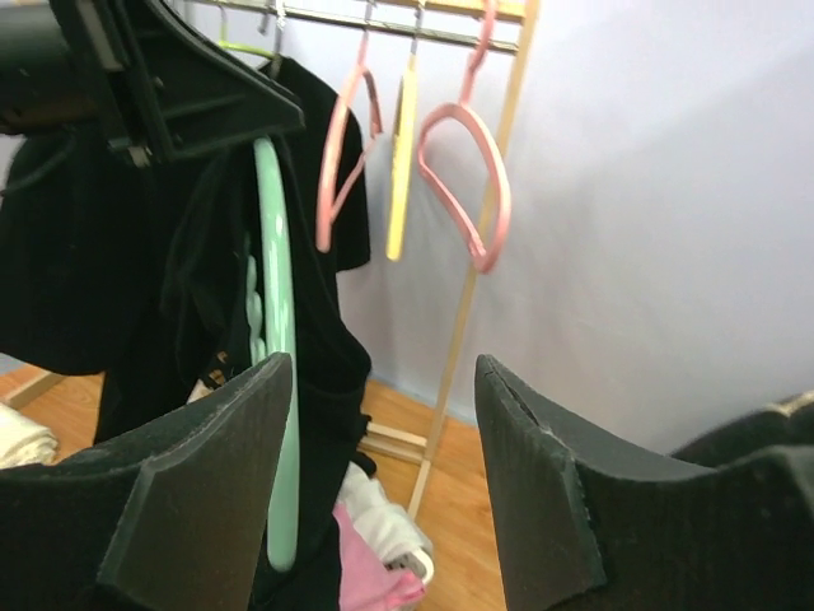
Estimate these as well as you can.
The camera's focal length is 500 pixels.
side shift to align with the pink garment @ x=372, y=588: 2.2 cm to the left
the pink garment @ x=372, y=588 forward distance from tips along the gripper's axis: 0.8 cm
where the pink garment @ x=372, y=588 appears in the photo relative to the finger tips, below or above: below
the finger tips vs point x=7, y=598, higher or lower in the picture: higher
